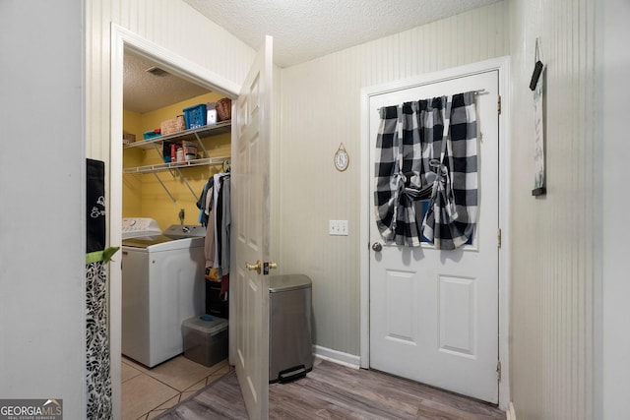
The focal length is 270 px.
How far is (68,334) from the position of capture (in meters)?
0.43

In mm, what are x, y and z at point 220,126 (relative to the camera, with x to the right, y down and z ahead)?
(-921, -811, 2621)

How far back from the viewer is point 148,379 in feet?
6.73

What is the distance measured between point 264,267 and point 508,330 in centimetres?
155

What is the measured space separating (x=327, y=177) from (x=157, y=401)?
2.01 m

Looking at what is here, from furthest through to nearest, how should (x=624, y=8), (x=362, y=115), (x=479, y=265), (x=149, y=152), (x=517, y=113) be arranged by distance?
(x=149, y=152), (x=362, y=115), (x=479, y=265), (x=517, y=113), (x=624, y=8)

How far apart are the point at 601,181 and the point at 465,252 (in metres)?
1.52

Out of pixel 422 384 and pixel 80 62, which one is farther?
pixel 422 384

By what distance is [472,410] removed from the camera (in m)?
1.68

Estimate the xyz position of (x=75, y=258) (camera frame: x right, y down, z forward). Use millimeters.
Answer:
(-389, 78, 438)

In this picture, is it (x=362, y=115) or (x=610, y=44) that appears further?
(x=362, y=115)

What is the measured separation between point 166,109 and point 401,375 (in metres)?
4.01

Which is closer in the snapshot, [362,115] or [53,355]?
[53,355]

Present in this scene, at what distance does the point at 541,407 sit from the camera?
2.84 ft

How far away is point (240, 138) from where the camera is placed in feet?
6.88

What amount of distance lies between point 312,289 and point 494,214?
151 cm

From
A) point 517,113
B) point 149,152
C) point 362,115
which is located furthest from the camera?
point 149,152

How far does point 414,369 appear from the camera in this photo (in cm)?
196

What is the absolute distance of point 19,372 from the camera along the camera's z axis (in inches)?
14.8

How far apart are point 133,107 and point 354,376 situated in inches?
162

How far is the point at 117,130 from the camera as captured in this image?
1.44 m

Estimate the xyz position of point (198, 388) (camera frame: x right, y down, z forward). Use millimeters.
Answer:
(-845, 1291, 1959)

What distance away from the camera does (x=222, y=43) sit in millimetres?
2018
